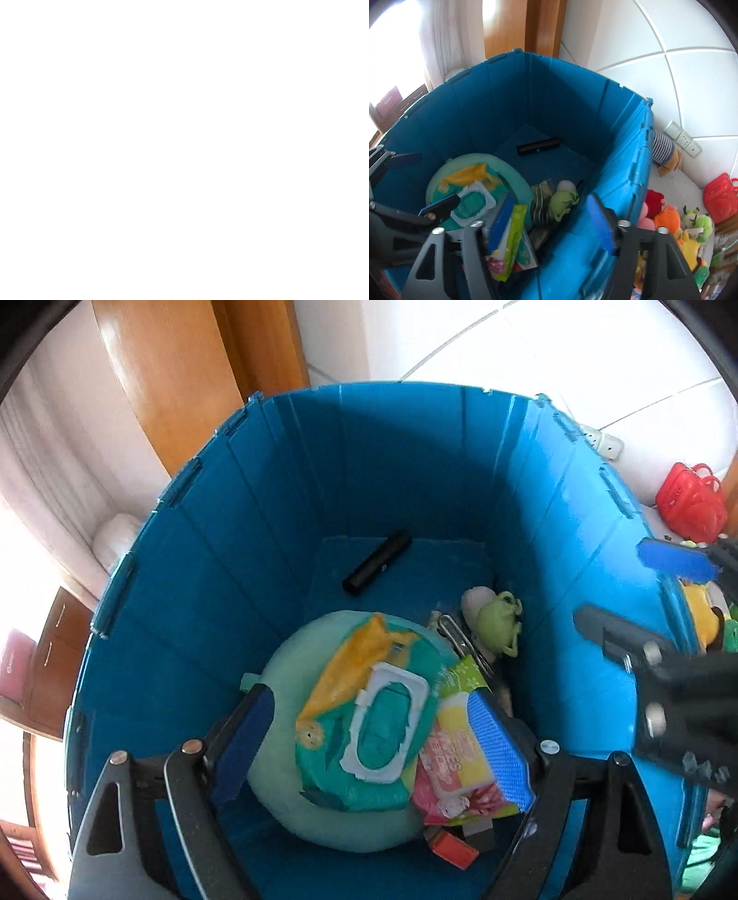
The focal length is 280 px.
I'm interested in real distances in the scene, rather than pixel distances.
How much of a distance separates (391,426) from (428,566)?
244mm

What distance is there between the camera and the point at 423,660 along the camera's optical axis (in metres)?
0.234

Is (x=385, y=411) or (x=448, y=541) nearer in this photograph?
(x=385, y=411)

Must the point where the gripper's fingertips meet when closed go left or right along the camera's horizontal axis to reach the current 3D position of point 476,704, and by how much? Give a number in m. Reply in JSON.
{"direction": "right", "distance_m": 0.045}

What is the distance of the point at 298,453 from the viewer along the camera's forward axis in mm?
375

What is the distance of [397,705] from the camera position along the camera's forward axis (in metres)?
0.219

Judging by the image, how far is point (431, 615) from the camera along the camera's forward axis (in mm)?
426

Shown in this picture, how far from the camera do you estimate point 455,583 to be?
461 mm

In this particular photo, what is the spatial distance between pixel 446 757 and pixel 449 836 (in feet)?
0.260

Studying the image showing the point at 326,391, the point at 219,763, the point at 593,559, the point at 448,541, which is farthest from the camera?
the point at 448,541

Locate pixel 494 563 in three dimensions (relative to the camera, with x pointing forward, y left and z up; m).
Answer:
(0.439, -0.211, 0.082)

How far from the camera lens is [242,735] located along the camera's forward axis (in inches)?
3.30

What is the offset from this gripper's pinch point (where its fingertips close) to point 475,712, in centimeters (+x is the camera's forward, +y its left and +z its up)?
(-2.4, -4.5, -0.7)

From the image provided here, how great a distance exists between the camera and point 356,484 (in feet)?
1.395

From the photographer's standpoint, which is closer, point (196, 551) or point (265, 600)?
point (196, 551)

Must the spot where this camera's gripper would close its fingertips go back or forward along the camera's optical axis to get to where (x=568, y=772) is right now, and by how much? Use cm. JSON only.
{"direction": "back", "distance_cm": 7.2}

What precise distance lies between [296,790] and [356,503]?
0.427m

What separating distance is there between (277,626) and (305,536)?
0.166 meters

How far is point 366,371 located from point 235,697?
683 millimetres

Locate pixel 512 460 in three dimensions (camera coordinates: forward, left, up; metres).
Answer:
(0.342, -0.216, 0.229)

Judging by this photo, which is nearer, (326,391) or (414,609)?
(326,391)

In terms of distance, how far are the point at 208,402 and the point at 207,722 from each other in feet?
1.960

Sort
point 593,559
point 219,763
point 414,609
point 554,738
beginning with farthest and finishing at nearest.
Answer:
point 414,609 → point 554,738 → point 593,559 → point 219,763

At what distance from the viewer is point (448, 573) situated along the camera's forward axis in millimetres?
471

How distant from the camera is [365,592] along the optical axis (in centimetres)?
46.8

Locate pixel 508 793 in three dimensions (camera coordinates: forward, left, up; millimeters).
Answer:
(71, -46, -59)

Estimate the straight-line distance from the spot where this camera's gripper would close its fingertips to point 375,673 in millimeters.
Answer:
81
